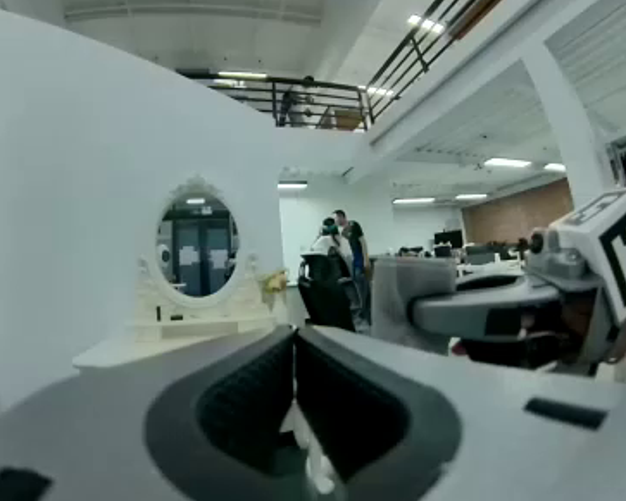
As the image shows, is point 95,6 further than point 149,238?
Yes

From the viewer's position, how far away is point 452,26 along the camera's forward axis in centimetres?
210.4

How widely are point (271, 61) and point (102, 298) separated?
594.4 cm

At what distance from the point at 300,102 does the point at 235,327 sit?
3440 mm

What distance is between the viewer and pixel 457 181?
5229 millimetres

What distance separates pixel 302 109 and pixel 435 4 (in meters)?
2.35

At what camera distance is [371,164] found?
3.83m

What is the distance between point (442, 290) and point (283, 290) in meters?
1.26

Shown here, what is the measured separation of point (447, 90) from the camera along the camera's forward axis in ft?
6.97

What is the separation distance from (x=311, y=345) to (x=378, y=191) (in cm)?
525.7

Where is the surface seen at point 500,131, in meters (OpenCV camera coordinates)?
(2.950, -1.706, 3.259)

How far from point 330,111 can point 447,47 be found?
6.462 feet

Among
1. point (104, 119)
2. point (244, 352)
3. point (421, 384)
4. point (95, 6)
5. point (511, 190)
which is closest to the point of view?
point (421, 384)

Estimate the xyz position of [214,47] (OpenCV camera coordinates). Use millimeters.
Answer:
(-2172, -4392, 4356)

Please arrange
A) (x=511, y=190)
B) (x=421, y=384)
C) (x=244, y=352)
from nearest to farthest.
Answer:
(x=421, y=384) < (x=244, y=352) < (x=511, y=190)

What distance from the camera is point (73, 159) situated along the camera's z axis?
1.12m

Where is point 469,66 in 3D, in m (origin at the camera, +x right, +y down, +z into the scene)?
(1.456, -1.588, 1.770)

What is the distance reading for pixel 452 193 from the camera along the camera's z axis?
17.487 feet

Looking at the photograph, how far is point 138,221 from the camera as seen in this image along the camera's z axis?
4.092 feet

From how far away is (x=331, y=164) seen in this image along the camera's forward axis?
3936 mm

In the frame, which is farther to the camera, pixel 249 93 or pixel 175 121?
pixel 249 93

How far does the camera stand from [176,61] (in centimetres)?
451.6
